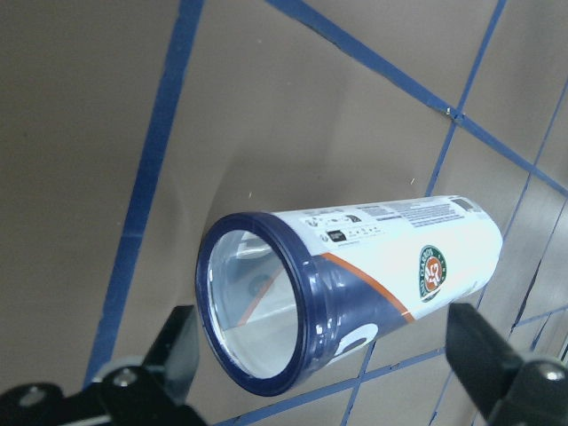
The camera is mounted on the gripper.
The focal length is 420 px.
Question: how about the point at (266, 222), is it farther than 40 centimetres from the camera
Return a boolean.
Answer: False

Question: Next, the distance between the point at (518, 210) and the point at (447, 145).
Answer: 24.8 centimetres.

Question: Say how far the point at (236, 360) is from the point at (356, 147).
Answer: 14.5 centimetres.

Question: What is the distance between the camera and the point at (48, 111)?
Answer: 14.1 centimetres.

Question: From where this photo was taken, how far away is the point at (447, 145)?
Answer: 34.0 centimetres.

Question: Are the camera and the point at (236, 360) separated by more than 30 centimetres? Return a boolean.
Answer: False

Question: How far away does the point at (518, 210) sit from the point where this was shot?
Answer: 52.3 centimetres.

